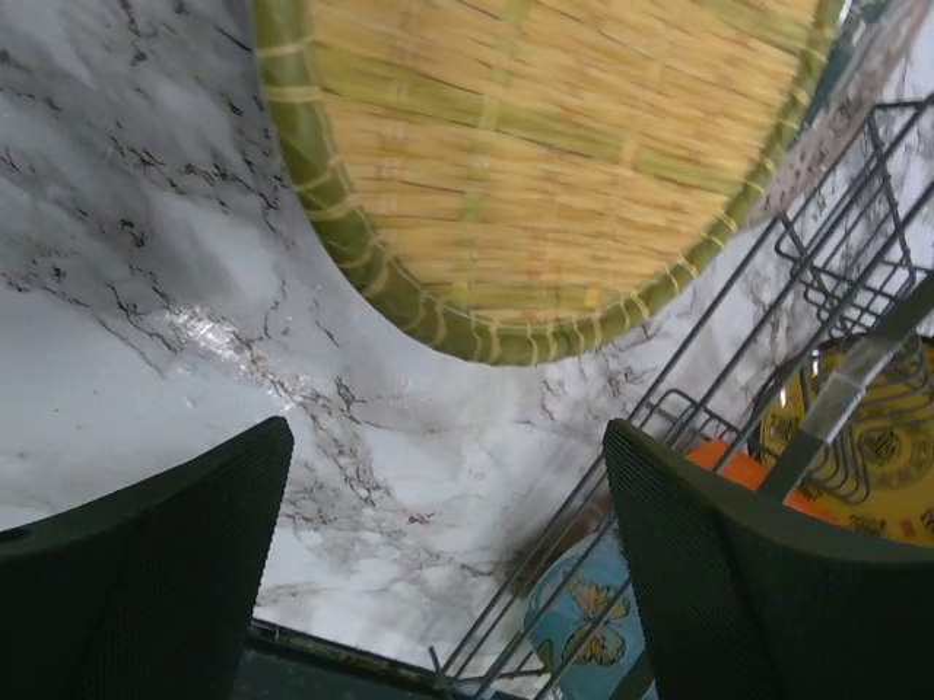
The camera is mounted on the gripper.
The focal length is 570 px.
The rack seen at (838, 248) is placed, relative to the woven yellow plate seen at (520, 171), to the right in this shot.
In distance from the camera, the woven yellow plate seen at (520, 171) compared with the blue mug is closer.
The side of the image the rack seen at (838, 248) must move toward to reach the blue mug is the left.
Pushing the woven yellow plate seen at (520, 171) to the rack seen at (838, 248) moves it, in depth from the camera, farther
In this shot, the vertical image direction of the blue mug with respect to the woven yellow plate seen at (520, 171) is down.
